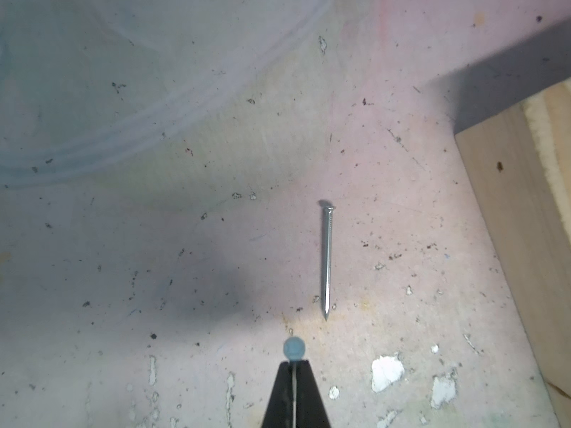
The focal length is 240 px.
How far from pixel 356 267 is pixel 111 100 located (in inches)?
6.19

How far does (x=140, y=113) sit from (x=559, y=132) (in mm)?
190

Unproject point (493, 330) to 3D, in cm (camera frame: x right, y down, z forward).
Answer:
(12.0, 6.3, 12.9)

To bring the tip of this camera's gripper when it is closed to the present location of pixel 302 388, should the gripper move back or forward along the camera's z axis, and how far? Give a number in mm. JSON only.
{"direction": "back", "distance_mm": 18}

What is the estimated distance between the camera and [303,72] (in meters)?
0.13

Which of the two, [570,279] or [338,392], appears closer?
[570,279]

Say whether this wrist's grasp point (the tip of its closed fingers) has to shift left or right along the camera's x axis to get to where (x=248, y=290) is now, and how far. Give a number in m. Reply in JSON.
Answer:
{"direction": "left", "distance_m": 0.024}

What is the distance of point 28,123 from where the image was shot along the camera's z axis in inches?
5.34

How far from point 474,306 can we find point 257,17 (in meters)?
0.19

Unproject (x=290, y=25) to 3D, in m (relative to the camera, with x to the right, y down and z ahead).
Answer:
(0.003, -0.093, 0.134)

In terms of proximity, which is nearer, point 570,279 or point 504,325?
point 570,279

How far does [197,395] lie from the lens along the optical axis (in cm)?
13.3

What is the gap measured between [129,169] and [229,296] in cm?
8.5

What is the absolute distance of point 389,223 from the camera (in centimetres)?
13.2

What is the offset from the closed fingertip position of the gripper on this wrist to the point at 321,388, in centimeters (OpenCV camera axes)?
(1.7, 3.7, 3.9)

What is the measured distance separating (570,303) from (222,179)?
0.555ft

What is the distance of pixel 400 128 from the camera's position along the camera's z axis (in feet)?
0.43

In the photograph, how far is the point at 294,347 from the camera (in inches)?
5.19

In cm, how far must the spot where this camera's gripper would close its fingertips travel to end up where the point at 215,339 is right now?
6.0

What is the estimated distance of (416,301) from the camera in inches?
5.15

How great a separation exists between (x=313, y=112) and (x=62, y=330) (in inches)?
7.06

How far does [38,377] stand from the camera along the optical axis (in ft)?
0.44

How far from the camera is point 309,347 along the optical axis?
0.432 feet

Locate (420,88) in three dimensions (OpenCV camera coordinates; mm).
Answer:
(74, -64, 132)
